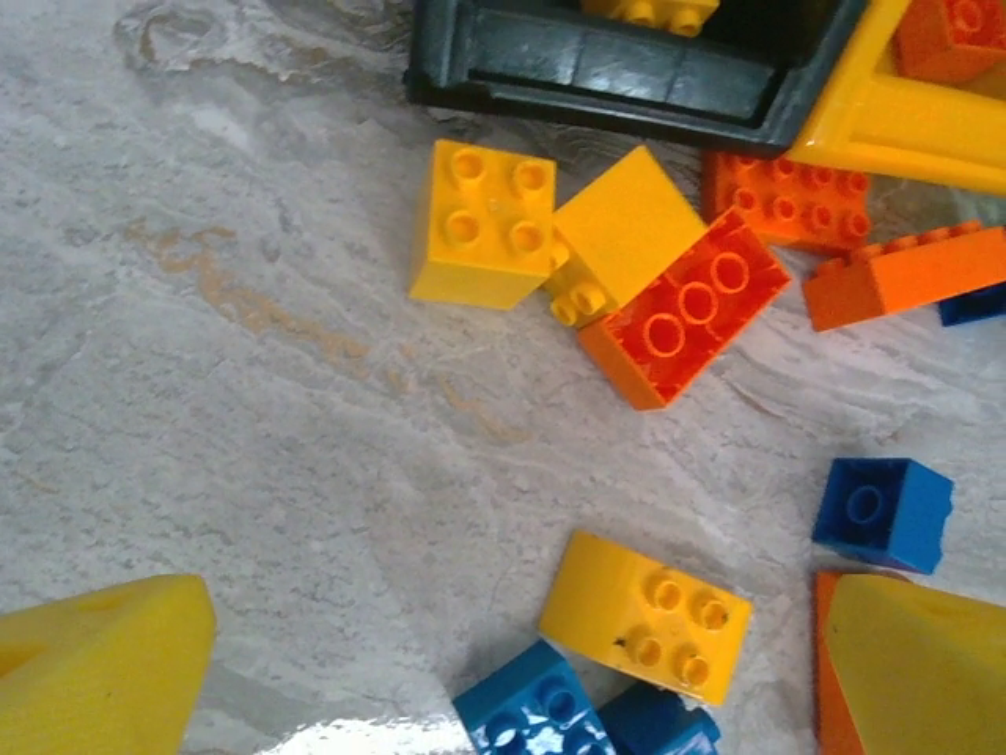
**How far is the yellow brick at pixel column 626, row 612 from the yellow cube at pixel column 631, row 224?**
~4.3 in.

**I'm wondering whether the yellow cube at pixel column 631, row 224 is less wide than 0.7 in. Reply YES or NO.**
NO.

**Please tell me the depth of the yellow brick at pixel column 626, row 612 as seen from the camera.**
~6.8 in.

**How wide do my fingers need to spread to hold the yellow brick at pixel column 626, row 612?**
~1.2 in.

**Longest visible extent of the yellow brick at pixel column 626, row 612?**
~2.3 in.

